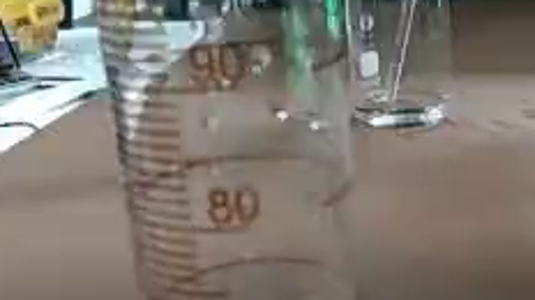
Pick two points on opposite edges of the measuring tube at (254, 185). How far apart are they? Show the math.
Actual span ≈ 2.7 cm
Opposite edges: (128, 196), (351, 178)
Apparent span = √((351 - 128)² + (196 - 178)²) = 224 px
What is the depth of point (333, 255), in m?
0.109
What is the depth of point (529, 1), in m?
1.559
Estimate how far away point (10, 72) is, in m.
1.124
